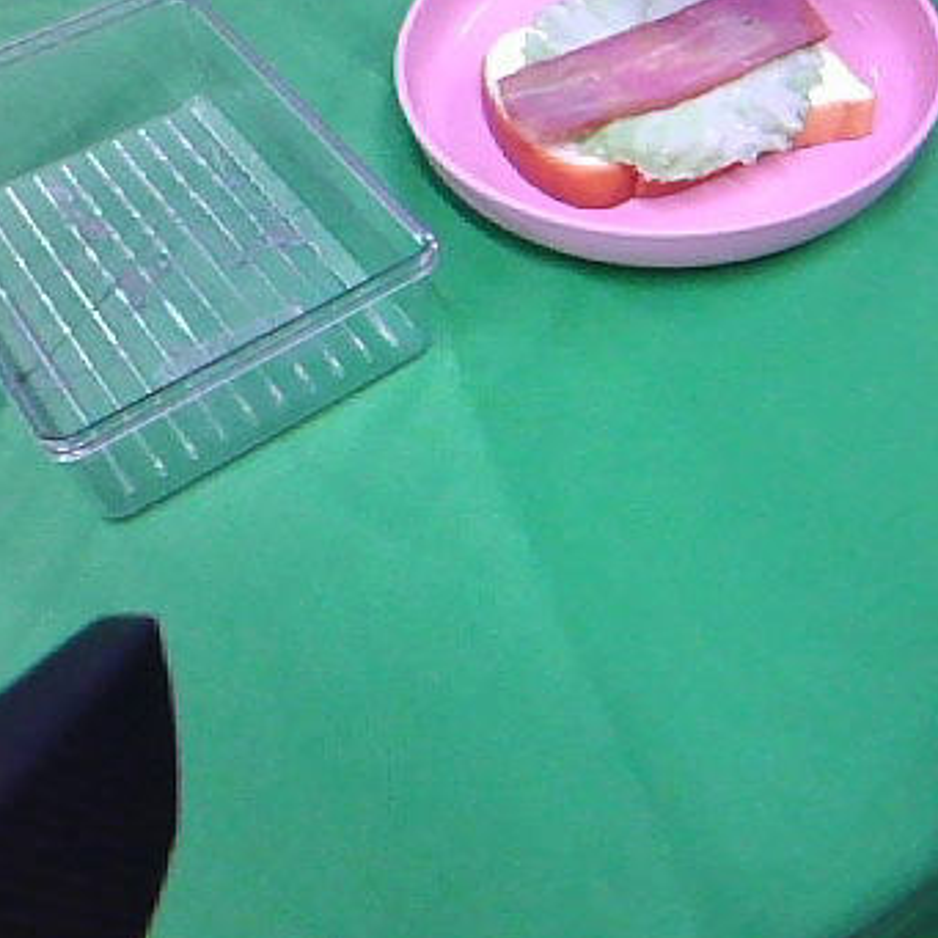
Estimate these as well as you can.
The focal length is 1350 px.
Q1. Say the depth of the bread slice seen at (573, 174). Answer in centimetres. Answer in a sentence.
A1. The bread slice seen at (573, 174) lies at roughly 49.7 centimeters from the camera.

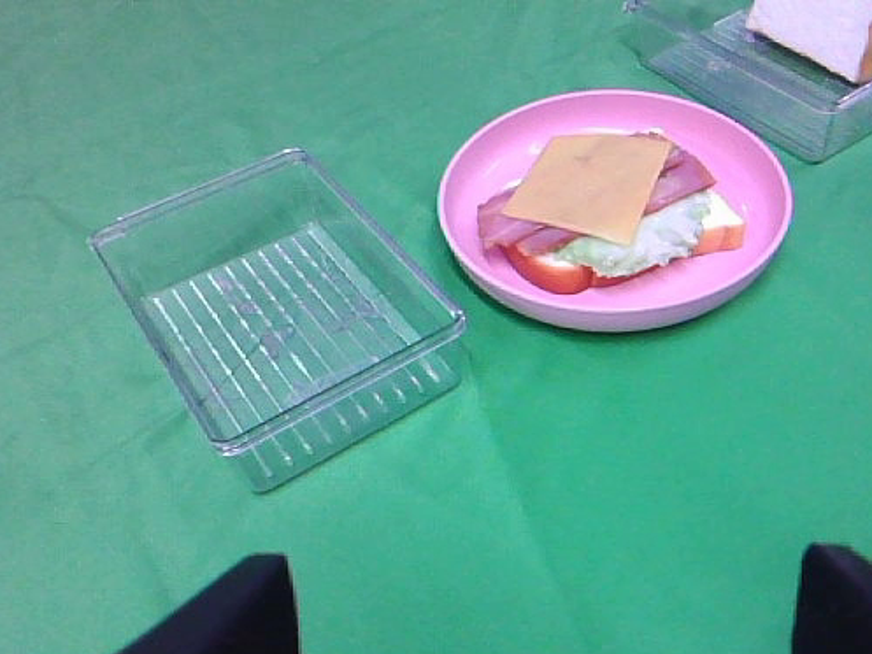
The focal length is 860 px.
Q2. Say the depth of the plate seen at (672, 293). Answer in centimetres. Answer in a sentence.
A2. The plate lies at roughly 49.9 centimeters from the camera.

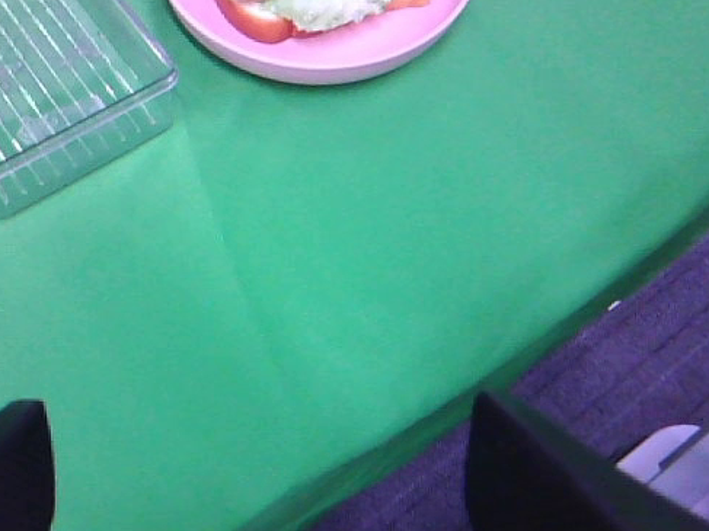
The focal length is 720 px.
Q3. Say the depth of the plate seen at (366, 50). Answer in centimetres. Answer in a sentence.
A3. The plate lies at roughly 46.5 centimeters from the camera.

